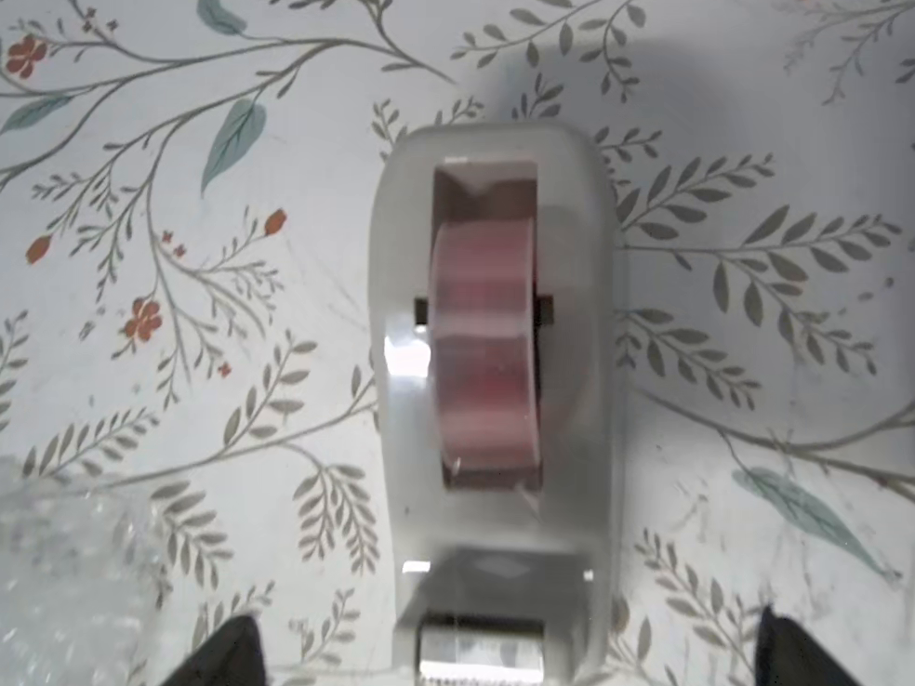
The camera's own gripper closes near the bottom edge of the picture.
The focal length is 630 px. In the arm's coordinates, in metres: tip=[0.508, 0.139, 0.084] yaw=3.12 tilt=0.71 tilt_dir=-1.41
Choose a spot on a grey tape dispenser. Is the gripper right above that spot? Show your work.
Grey tape dispenser: pixel (491, 328)
Going straight down, the gripper lands at: (551, 598)
Gap right in the picture ≈ -0.009 m
Gap up in the picture ≈ 0.050 m
Picture right, in the arm's axes = (cos(yaw), sin(yaw)) = (cos(3.12), sin(3.12)) = (-1.000, 0.022)
Picture up, in the arm's axes = (-sin(yaw), cos(yaw)) = (-0.022, -1.000)
Move = gap right × picture right + gap up × picture up = -0.009 × (-1.000, 0.022) + 0.050 × (-0.022, -1.000) = (0.008, -0.050) m
Target = tip + move = (0.508, 0.139) + (0.008, -0.050) = (0.516, 0.089) m
Distance to move = √(0.008² + (-0.050)²) = 0.051 m
Lined up (within 0.02 m)? 0.051 ≥ 0.02, so no
